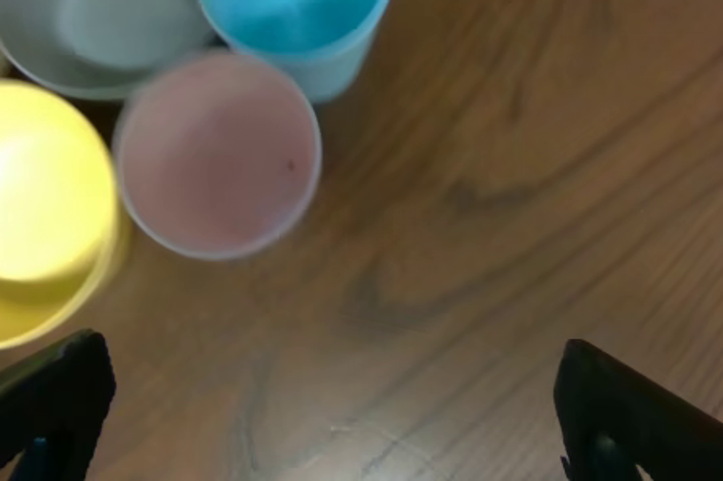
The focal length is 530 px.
Do we move right or left to line up with the pink cup seen at 218,136? -> left
How far ahead along the tool axis is the pink cup seen at 218,136 from the TCP? I need it in millimetres. Number only. -> 177
